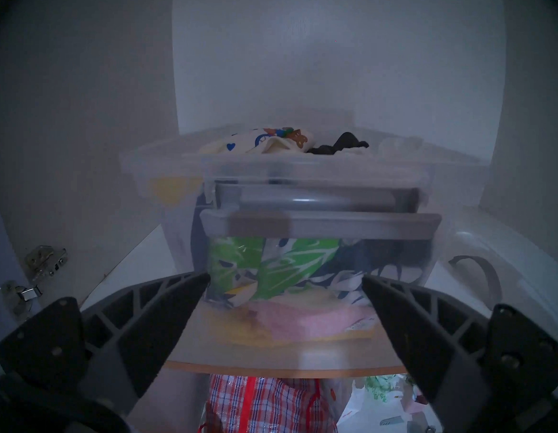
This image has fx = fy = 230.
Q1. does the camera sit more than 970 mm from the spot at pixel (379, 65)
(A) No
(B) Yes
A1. A

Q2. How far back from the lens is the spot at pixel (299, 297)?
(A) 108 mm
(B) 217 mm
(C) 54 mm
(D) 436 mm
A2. B

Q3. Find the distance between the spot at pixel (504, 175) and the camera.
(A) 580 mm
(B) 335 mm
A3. A

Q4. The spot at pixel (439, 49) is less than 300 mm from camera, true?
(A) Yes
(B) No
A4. B

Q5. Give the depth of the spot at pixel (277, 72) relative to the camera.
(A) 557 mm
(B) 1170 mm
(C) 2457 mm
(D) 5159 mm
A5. A

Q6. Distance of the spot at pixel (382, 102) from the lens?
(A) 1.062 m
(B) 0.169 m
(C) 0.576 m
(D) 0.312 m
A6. C

